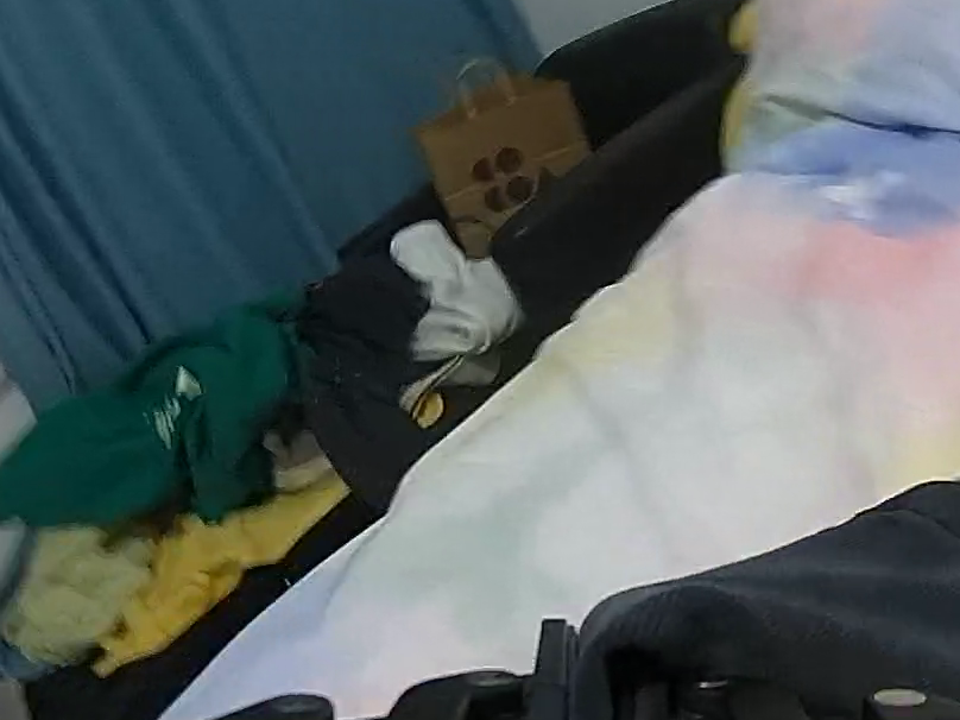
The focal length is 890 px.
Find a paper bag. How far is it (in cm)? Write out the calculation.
Location: (513, 132)
Opposite edges: (439, 197), (557, 80)
Size in pixels = √((557 − 439)² + (197 − 80)²) = 166 px
True size ≈ 32.6 cm
Depth = focal length × true size ÷ size in pixels = 890 × 32.6 ÷ 166 = 174.8 cm
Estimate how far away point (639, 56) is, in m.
1.581
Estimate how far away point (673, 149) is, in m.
1.195
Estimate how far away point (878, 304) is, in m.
0.514
